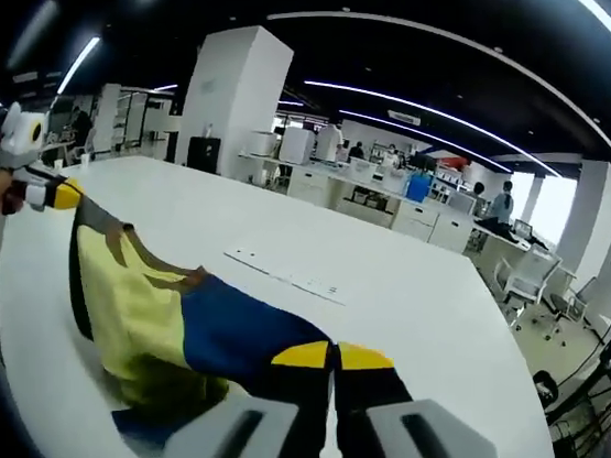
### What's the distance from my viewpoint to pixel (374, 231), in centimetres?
88.5 centimetres

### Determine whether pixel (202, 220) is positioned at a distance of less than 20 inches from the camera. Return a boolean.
false

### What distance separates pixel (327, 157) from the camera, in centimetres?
421.3 centimetres

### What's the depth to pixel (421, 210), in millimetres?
2019 millimetres

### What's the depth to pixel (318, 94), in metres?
5.531 metres

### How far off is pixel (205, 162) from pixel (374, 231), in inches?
91.6 inches

